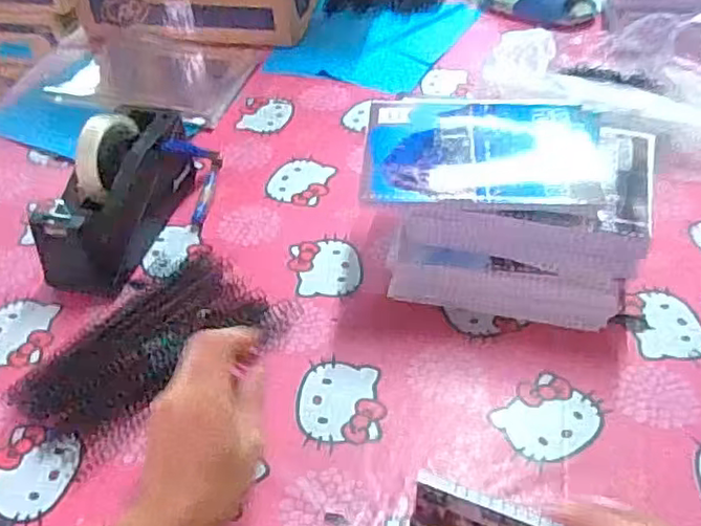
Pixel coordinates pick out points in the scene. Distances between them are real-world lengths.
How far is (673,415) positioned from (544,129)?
0.876ft

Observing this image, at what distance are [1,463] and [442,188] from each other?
42.4 cm

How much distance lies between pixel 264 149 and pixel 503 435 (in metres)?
0.466

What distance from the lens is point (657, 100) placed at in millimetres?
756

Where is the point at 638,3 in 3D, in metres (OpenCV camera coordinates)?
(0.392, -0.353, 0.903)

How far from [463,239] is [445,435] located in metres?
0.169

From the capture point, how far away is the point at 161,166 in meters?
0.713

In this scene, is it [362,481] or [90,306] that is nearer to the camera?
[362,481]

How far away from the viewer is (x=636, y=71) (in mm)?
849

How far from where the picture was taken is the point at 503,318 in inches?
24.52

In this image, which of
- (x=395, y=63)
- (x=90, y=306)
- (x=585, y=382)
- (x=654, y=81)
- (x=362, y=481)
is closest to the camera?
(x=362, y=481)

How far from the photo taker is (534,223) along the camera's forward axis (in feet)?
1.816

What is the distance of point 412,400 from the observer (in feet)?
1.849

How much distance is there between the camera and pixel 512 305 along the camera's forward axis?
0.612 metres

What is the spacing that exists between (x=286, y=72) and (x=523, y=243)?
1.697 ft

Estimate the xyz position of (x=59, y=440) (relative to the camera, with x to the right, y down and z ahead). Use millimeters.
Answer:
(-241, 147, 548)

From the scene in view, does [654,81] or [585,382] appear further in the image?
[654,81]

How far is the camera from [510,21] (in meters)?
1.022

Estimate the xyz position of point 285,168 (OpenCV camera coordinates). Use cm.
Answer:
(-7.8, -11.4, 79.6)

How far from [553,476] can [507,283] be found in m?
0.172

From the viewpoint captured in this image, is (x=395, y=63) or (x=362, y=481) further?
(x=395, y=63)

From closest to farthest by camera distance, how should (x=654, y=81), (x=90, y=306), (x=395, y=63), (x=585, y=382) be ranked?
(x=585, y=382), (x=90, y=306), (x=654, y=81), (x=395, y=63)

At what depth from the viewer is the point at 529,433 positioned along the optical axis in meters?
0.537
